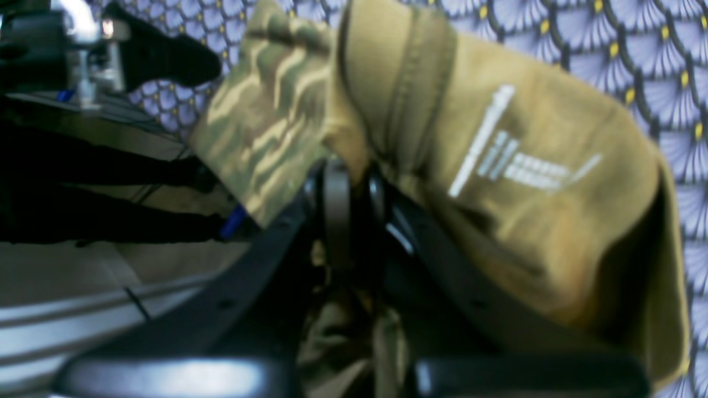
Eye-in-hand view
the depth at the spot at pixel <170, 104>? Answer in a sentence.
Measured from the camera, the spot at pixel <170, 104> is 0.329 metres away.
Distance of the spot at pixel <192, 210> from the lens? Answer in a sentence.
The spot at pixel <192, 210> appears at a camera distance of 1.347 metres.
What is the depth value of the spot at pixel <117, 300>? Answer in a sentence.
The range from the camera to the spot at pixel <117, 300> is 0.239 metres.
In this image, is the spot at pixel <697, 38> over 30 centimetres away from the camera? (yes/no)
No.
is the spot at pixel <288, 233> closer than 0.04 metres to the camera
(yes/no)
No.
